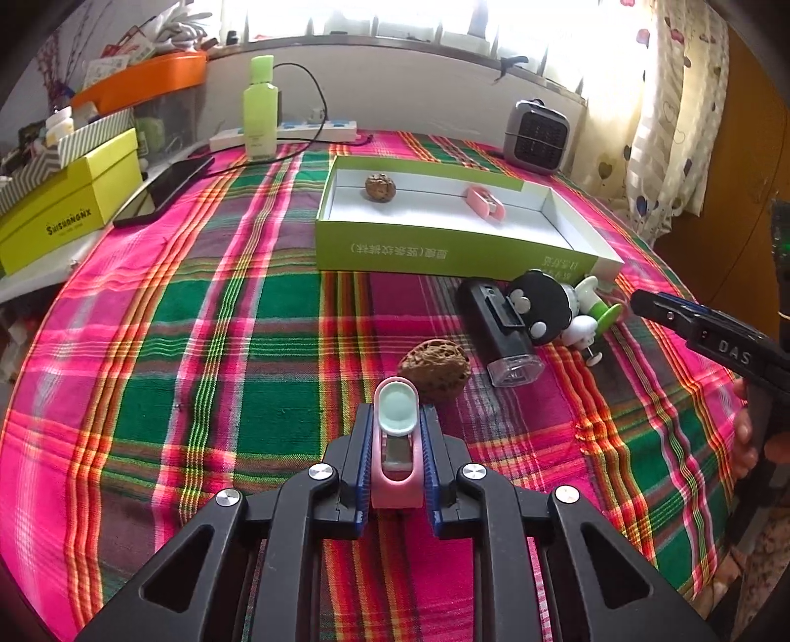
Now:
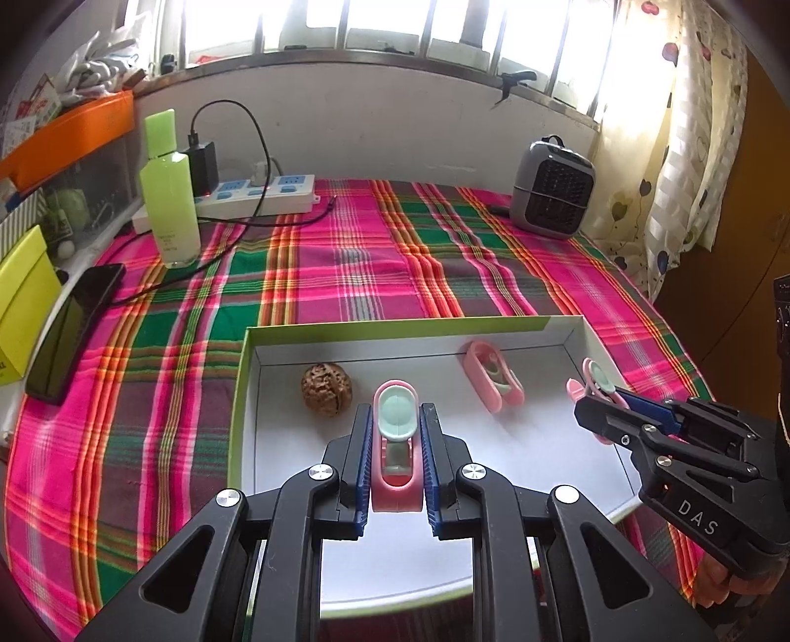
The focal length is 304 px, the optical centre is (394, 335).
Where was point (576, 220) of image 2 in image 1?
[556, 158]
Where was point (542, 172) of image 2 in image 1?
[525, 121]
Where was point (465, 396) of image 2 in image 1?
[466, 210]
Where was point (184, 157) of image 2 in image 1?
[274, 87]
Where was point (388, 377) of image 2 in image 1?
[416, 197]
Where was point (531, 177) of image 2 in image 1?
[517, 124]
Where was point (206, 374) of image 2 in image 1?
[294, 192]
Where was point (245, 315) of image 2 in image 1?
[319, 173]
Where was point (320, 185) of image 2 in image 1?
[359, 131]
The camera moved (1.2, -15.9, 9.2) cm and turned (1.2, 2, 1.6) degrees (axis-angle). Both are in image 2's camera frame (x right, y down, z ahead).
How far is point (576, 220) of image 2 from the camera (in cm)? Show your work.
Match in image 1: (556, 158)
Lens distortion: too large to triangulate
Estimated depth ≈ 35.7 cm
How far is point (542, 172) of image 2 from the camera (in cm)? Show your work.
Match in image 1: (525, 121)
Lens distortion: too large to triangulate
Estimated depth ≈ 31.7 cm
